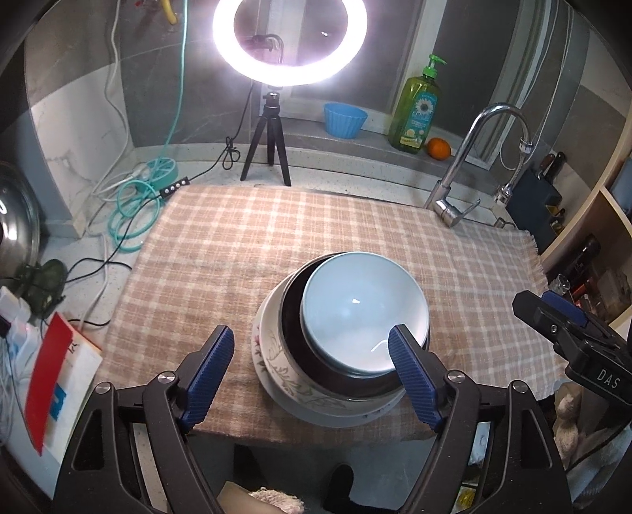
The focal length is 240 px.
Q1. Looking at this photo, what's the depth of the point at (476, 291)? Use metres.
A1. Roughly 0.384 metres.

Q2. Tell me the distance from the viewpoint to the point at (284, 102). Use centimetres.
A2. Roughly 55.8 centimetres from the viewpoint.

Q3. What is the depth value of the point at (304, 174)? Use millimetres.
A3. 568 millimetres or so.

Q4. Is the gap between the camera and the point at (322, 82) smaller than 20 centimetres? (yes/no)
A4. no

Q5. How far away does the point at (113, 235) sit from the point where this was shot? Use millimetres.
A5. Close to 366 millimetres.

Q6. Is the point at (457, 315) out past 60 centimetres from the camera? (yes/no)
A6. no

